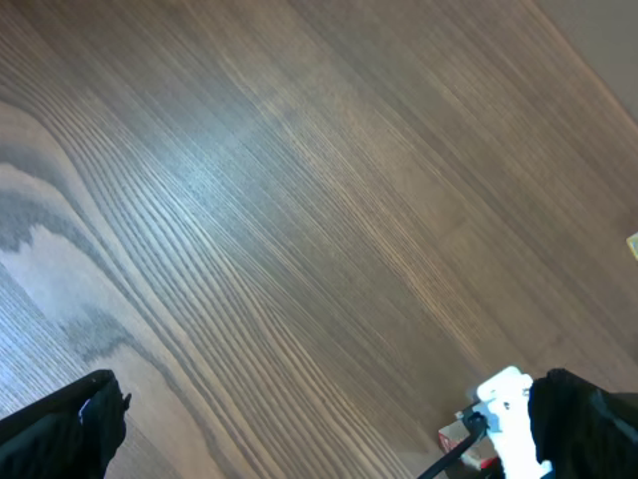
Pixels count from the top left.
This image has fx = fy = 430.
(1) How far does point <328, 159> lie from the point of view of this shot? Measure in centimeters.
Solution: 45.1 centimeters
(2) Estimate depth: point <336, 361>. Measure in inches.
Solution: 16.3 inches
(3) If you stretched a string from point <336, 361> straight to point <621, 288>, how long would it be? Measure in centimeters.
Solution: 34.9 centimeters
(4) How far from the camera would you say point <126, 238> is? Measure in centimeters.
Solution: 40.0 centimeters
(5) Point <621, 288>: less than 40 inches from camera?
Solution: yes
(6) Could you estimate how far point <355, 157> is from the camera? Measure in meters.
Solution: 0.456 meters
